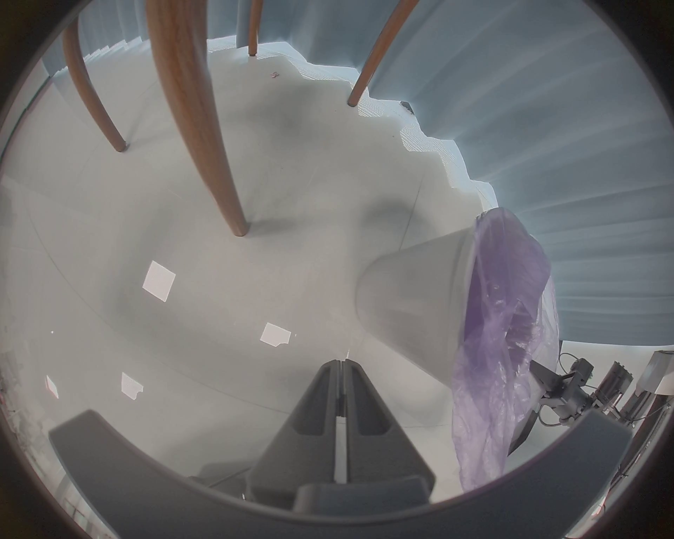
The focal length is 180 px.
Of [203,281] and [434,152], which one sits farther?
[434,152]

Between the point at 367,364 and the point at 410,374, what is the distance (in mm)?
147

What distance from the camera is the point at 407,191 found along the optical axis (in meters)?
0.415

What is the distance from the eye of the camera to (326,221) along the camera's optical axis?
1.138 ft

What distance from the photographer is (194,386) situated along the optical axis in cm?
25.5

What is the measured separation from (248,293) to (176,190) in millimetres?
244

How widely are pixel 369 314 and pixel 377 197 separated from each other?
9.93 inches

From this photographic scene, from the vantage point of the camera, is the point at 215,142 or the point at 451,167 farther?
the point at 451,167

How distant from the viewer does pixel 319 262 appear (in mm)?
340

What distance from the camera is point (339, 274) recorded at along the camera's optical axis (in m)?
0.351

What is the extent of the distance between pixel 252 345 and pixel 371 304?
22.4cm

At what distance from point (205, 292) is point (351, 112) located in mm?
530

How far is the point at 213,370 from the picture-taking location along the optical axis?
0.887 feet

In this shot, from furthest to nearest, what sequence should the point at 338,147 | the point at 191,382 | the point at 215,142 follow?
1. the point at 338,147
2. the point at 191,382
3. the point at 215,142

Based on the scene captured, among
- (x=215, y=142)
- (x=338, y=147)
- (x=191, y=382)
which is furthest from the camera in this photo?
(x=338, y=147)

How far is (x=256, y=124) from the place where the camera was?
11.98 inches

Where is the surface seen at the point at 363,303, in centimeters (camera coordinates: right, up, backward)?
(4.9, -6.1, -32.7)

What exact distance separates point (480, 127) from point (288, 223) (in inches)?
22.72

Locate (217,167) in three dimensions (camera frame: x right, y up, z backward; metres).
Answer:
(-0.103, 0.088, -0.127)

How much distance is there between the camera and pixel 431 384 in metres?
0.448

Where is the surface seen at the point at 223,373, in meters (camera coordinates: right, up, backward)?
(-0.210, -0.192, -0.276)

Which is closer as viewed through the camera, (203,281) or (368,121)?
(203,281)

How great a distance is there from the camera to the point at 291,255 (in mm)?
324
